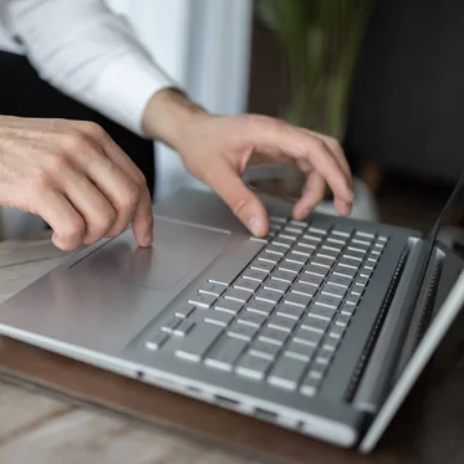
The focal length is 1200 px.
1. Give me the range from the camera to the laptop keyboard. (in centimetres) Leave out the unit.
97.7
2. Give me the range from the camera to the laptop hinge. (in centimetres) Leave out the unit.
95.5
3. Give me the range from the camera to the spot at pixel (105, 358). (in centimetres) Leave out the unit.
89.1
